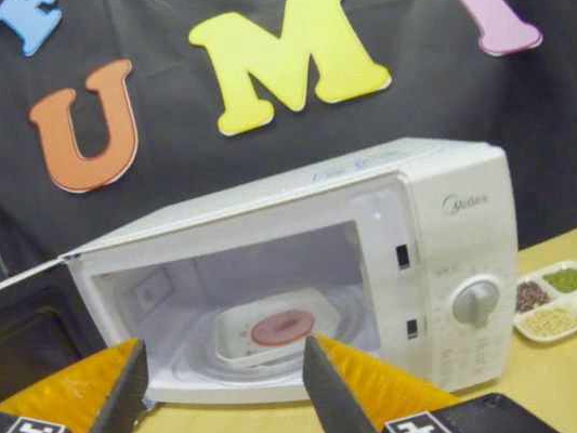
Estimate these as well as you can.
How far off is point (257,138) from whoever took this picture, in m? around 0.691 m
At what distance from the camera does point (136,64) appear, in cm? around 67.3 cm
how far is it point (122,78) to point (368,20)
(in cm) around 57.6 cm
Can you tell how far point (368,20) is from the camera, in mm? around 612 mm
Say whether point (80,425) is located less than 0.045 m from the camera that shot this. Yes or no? no
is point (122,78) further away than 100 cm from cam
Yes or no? no
